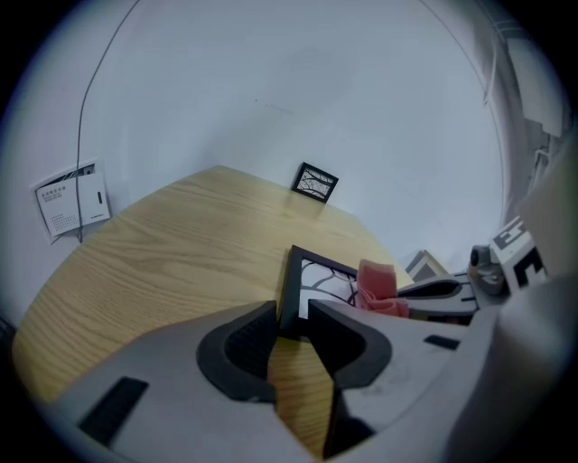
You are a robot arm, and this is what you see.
Checking the surface at (227, 291) against the cloth at (378, 288), the farther from the camera turns out to be the cloth at (378, 288).
Of the pair the surface at (388, 244) and the surface at (226, 137), the one farther out is the surface at (388, 244).
The distance of the cloth at (378, 288) from the surface at (377, 157) is about 20.8 in.
The image puts the surface at (320, 175) at a depth of 18.5 in.
Between the surface at (377, 157) and the surface at (338, 119), the nearer to the camera turns out to be the surface at (338, 119).
From the lens, the surface at (203, 208) is about 7.6 in away.
Between the surface at (388, 244) and the surface at (227, 291), the distance is 33.9 in.
